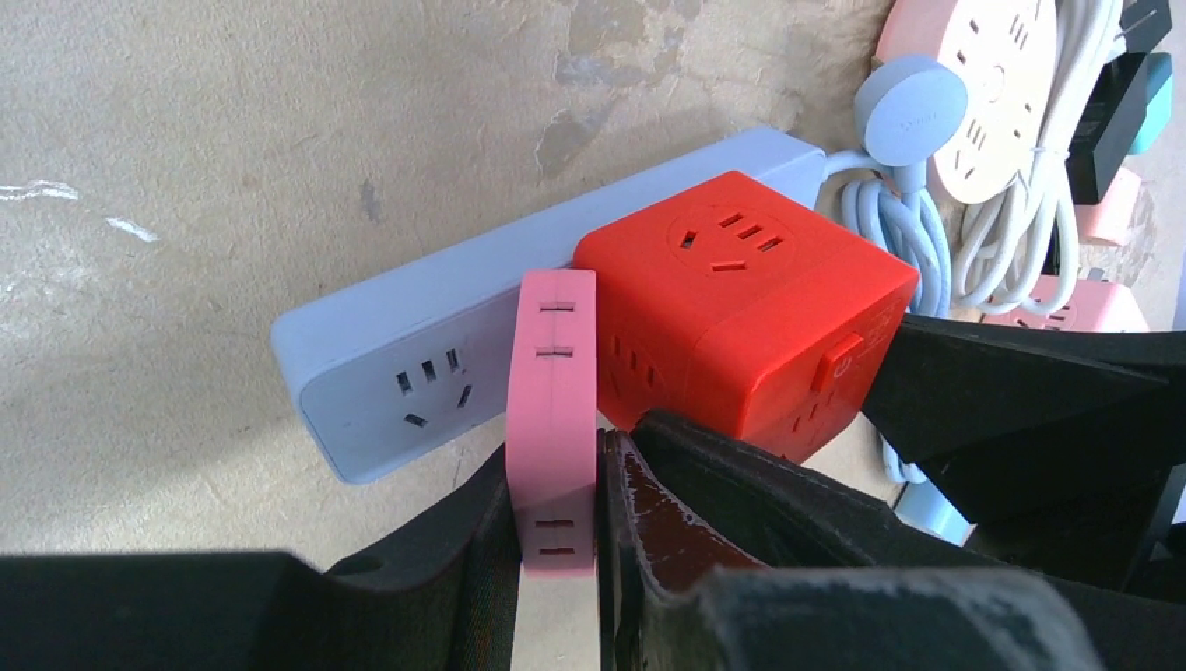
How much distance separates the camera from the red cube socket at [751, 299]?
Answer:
It's roughly 12.9 cm from the lens.
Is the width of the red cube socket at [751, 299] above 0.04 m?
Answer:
Yes
